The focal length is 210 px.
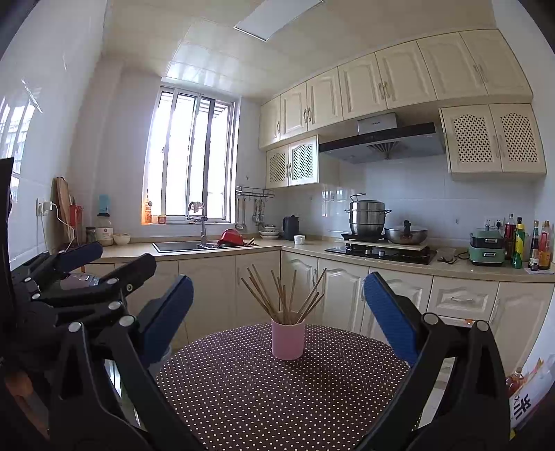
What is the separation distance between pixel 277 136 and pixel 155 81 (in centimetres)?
136.4

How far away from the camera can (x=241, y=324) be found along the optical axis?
1510 millimetres

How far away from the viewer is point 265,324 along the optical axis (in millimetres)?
613

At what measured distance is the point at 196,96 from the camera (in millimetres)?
1872

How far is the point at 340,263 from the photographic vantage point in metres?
1.316

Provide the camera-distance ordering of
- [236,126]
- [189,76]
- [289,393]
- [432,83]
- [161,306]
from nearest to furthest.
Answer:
1. [161,306]
2. [289,393]
3. [432,83]
4. [189,76]
5. [236,126]

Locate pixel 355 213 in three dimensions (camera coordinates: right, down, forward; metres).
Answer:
(0.548, -0.011, 1.466)

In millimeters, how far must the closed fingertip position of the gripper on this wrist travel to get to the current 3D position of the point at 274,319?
384

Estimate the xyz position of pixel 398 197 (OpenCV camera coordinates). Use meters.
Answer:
(0.967, -0.135, 1.538)

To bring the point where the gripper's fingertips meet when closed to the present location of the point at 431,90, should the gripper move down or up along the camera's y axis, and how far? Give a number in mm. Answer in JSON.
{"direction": "up", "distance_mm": 801}

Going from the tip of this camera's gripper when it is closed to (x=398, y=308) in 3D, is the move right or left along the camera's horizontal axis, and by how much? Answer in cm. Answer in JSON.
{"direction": "right", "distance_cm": 5.2}

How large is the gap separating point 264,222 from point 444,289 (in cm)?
186.6

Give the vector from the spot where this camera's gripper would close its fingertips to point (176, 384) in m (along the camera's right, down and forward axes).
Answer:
(-0.211, 0.312, 0.169)

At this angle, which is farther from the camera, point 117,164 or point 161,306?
point 117,164

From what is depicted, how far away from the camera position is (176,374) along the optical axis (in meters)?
0.329

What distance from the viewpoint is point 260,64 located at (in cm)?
152.4

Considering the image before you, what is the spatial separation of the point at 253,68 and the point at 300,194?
1429 mm

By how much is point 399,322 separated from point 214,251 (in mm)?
1433

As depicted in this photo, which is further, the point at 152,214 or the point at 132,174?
the point at 152,214

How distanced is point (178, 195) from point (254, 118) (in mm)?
1196

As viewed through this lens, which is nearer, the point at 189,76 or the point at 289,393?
the point at 289,393

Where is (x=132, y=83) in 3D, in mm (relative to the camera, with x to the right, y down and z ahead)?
(-1329, -1191, 1326)

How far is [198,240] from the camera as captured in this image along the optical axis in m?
1.837

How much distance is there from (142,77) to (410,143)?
227.8cm

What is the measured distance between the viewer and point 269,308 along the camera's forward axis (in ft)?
1.497

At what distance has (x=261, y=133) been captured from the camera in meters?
2.256

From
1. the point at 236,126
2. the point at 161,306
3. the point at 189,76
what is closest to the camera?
the point at 161,306
